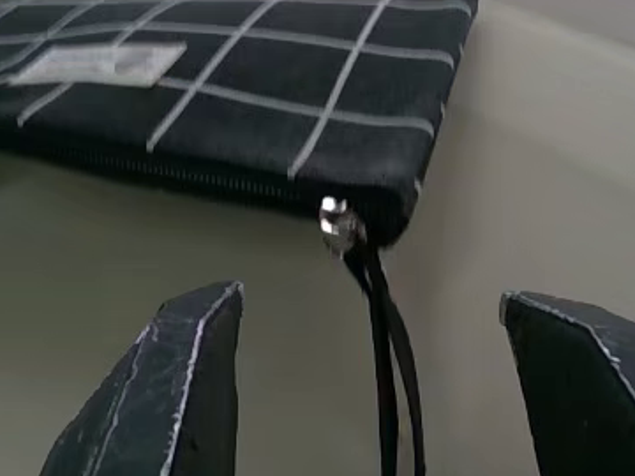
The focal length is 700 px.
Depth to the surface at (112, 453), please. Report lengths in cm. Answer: About 6.2 cm
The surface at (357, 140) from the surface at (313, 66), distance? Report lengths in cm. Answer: About 4.3 cm
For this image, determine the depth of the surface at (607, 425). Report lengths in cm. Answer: About 7.1 cm
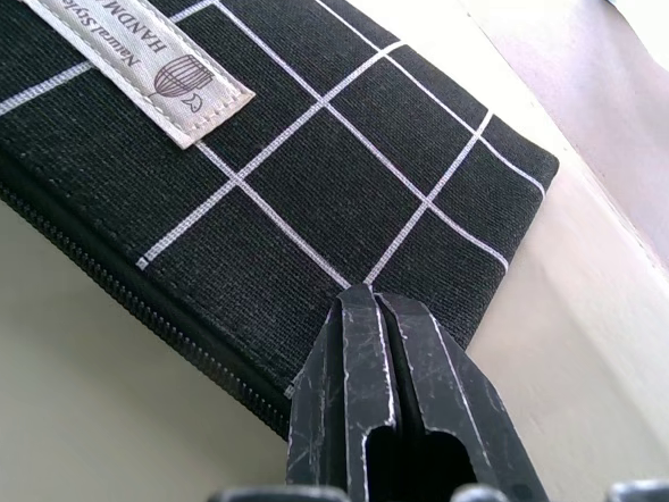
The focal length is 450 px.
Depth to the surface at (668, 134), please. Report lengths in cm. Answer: About 20.2 cm
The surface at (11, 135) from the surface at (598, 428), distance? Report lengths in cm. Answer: About 15.2 cm
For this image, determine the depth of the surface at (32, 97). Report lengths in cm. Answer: About 9.1 cm
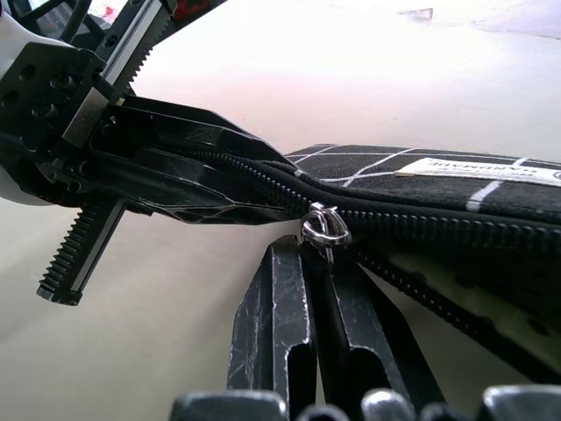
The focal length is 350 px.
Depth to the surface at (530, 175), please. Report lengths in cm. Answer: About 7.8 cm
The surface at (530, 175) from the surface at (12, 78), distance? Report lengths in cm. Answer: About 14.1 cm
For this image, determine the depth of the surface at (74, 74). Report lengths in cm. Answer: About 10.0 cm
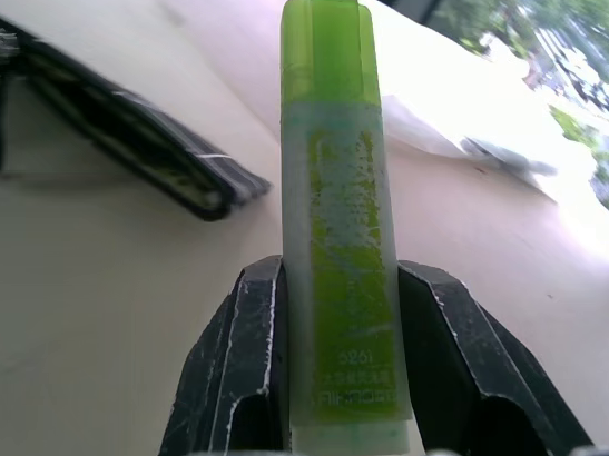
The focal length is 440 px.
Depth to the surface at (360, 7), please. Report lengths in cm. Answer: About 11.0 cm
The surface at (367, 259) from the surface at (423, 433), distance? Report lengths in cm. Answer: About 3.3 cm
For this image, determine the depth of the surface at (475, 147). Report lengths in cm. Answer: About 45.8 cm
